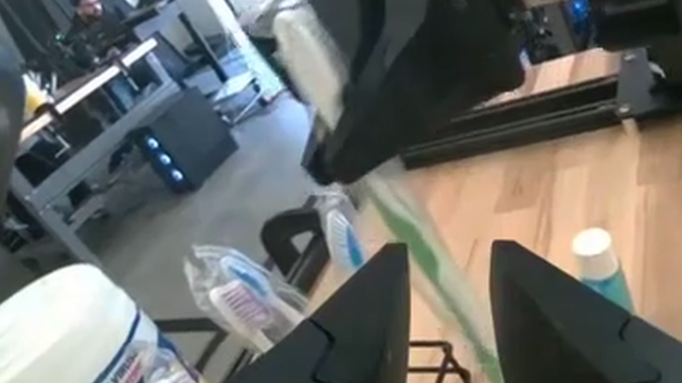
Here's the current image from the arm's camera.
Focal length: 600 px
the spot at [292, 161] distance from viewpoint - 10.5 feet
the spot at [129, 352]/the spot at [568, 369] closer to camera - the spot at [568, 369]
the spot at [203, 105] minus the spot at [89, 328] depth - 11.3 feet
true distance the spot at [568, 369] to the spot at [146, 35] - 14.1 feet
